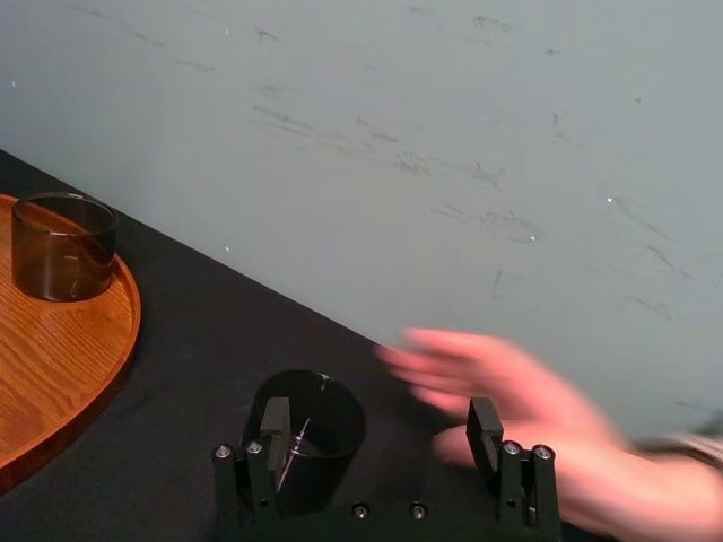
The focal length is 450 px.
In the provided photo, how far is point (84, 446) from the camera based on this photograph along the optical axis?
0.244 m

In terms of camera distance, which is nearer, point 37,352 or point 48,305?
point 37,352

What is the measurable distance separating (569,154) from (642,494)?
0.243 meters

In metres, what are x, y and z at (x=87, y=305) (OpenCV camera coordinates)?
(-0.209, 0.021, 0.333)

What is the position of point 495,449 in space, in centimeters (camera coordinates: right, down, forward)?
(4.7, 6.1, 15.8)

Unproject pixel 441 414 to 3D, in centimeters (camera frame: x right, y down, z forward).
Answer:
(6.5, 11.6, 37.5)

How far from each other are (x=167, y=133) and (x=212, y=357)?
0.798 ft

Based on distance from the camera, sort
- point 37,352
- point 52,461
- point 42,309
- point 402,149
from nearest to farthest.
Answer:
point 52,461 → point 37,352 → point 42,309 → point 402,149

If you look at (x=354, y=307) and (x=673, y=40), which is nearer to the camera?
(x=673, y=40)

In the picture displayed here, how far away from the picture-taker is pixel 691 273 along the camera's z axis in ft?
1.133

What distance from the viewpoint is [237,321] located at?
38.9 cm

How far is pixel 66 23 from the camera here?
1.424 feet

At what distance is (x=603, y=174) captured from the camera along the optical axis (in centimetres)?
34.0

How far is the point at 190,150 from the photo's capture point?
441mm

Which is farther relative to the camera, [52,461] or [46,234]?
[46,234]

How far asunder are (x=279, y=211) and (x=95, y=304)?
178 millimetres

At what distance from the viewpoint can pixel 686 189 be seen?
32.7 cm

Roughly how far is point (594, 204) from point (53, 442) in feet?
1.283

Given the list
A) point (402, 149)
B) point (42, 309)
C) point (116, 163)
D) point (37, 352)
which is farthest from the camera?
point (116, 163)

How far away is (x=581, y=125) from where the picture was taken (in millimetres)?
334

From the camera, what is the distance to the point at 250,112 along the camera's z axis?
1.340 ft

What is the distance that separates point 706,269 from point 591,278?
0.267 ft

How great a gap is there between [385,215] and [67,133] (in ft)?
1.198
